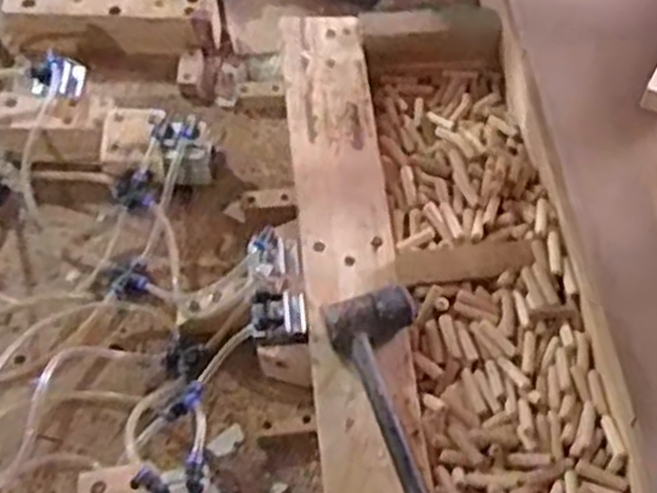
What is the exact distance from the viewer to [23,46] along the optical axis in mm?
1132

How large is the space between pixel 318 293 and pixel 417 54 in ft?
1.335

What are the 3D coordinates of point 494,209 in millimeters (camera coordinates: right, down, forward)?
(188, -41, 910)

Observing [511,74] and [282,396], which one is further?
[511,74]

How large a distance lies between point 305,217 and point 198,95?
0.281 metres

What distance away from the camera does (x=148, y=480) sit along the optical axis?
2.407 feet

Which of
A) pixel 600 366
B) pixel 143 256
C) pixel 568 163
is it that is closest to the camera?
pixel 600 366

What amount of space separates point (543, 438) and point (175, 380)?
0.381 m

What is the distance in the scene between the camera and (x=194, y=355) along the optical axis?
0.879 m

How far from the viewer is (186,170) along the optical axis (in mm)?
997

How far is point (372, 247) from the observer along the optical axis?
89.7 cm

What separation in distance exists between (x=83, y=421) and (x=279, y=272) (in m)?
0.241

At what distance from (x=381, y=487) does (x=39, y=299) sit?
429mm

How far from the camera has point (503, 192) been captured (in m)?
0.922

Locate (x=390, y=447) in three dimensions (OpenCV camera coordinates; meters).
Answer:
(0.057, 0.182, 0.733)

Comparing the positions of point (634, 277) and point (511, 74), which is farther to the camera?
point (511, 74)

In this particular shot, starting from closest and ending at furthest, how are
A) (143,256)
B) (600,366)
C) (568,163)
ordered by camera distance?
(600,366), (568,163), (143,256)

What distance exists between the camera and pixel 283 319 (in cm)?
83.5

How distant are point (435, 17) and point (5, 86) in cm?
53.0

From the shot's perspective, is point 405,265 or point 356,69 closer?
point 405,265

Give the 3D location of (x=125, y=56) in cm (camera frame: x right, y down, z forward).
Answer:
(-24.7, -23.7, 114.8)

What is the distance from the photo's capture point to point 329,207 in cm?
93.2

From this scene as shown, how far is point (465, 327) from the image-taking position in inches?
32.92
